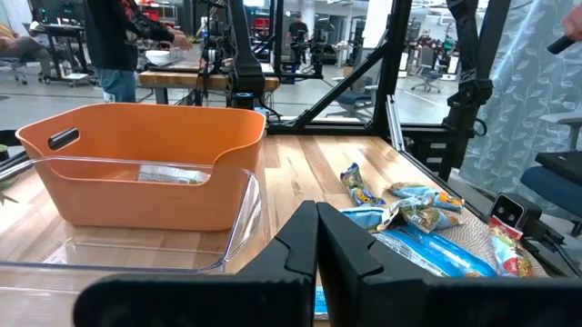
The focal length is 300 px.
the orange bin at (196, 135) depth along approach from fingertips ... 40cm
the orange bin at (196, 135) sideways distance from gripper ... Left: 18cm
